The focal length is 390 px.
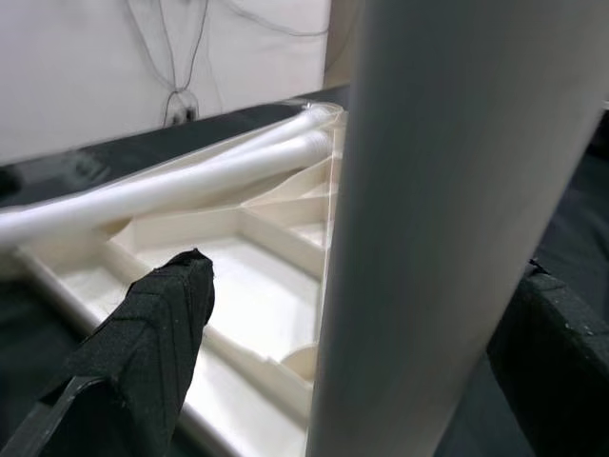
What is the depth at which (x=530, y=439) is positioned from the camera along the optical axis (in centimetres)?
7.6

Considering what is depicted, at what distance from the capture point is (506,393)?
0.08 metres

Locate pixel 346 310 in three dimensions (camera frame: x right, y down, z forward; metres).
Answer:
(0.008, 0.016, 0.074)

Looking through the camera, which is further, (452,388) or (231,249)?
(231,249)

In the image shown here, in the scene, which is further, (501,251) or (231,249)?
(231,249)

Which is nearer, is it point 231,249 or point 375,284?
point 375,284

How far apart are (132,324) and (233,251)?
29.2cm

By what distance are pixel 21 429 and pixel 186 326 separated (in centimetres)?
3.5

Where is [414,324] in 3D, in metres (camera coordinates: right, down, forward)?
(0.019, 0.018, 0.068)

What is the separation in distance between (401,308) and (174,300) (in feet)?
0.15

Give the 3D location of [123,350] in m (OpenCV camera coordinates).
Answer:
(-0.029, 0.020, 0.062)

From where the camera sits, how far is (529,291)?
0.248 feet

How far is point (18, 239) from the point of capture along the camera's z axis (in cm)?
27.6

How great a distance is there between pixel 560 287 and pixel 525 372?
0.060 ft

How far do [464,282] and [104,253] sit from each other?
32.0 centimetres

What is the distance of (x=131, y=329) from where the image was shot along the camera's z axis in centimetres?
6.6

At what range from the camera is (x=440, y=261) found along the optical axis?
61mm

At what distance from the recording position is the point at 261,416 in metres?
0.21

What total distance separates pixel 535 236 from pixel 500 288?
0.01 m

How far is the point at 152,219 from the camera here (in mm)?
348

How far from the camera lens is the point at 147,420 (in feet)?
0.22
